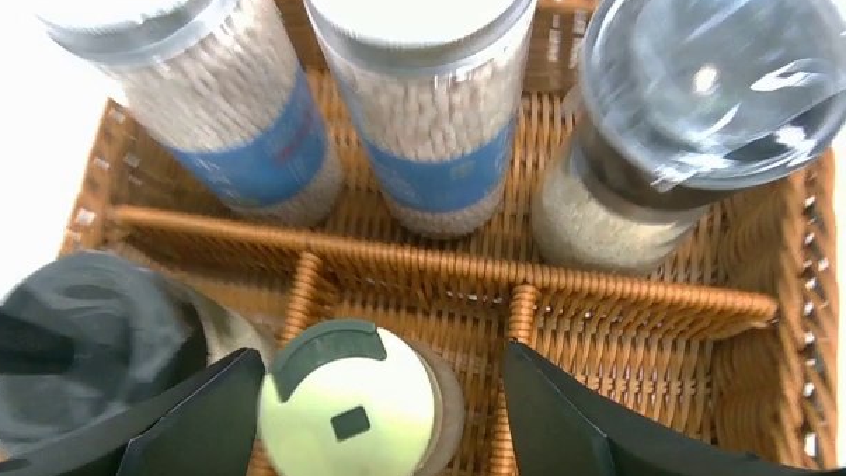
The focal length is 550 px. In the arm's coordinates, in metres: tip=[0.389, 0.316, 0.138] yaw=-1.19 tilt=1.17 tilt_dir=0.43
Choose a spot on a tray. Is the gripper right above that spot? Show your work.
Tray: pixel (716, 346)
Going straight down, the gripper lands at: (380, 358)
Error right in the picture: about 0.129 m
Error up in the picture: about 0.017 m
Picture right, in the arm's axes = (cos(yaw), sin(yaw)) = (cos(-1.19), sin(-1.19)) = (0.372, -0.928)
Picture up, in the arm's axes = (-sin(yaw), cos(yaw)) = (0.928, 0.372)
Move = error right * picture right + error up * picture up = 0.129 * (0.372, -0.928) + 0.017 * (0.928, 0.372) = (0.064, -0.113) m
New position = tip + move = (0.389, 0.316) + (0.064, -0.113) = (0.453, 0.203) m
Distance to move = sqrt(0.064^2 + (-0.113)^2) = 0.130 m
Lined up (within 0.02 m)? 0.130 >= 0.02, so no
